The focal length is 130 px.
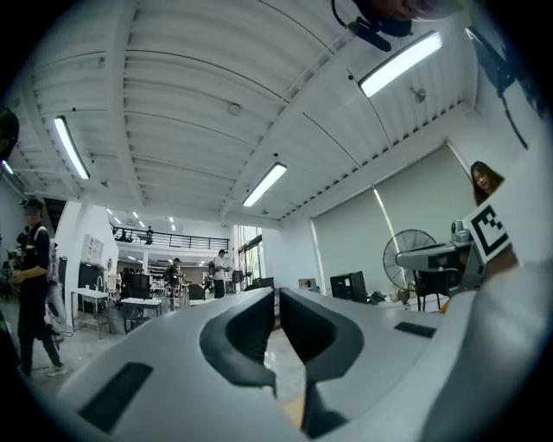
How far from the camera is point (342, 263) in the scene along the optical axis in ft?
8.739

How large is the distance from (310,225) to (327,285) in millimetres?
1603

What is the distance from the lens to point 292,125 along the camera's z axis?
145.7 centimetres

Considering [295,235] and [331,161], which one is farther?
[295,235]

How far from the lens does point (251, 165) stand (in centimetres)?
191.9

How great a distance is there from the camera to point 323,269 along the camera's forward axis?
3.037 m

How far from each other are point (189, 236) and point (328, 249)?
530.4cm

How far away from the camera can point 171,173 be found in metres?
1.854

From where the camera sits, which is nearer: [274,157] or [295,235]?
[274,157]

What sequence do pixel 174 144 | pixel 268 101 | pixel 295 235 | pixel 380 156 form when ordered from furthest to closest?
pixel 295 235 > pixel 380 156 > pixel 174 144 > pixel 268 101

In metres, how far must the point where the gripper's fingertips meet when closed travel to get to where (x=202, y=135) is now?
2.003

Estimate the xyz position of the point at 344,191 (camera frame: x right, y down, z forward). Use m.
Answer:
(1.530, -0.679, 2.594)

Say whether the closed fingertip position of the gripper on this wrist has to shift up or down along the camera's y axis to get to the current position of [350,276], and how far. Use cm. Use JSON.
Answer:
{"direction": "down", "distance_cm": 73.9}

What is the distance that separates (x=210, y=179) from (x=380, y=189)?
336.3cm

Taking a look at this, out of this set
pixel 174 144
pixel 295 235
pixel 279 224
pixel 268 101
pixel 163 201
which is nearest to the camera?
pixel 268 101

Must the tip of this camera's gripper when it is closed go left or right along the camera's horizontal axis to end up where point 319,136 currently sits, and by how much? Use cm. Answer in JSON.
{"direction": "right", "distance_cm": 64.5}

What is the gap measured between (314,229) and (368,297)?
208.6 cm

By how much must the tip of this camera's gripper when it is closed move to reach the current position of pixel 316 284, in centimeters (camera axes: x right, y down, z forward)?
(104.2, 149.1, 283.8)

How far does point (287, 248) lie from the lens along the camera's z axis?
402.3 centimetres

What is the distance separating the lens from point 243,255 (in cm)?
548.0

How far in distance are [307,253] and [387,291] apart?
6.727ft

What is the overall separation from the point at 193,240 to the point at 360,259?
5.863 m

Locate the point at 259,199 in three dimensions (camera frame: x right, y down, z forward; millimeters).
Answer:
(-352, -541, 3091)

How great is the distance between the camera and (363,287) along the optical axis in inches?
66.50

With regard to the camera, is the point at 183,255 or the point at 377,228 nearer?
the point at 377,228

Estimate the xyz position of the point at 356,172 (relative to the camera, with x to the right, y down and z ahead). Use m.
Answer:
(1.722, -1.051, 2.359)

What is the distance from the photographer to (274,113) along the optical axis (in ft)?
4.218
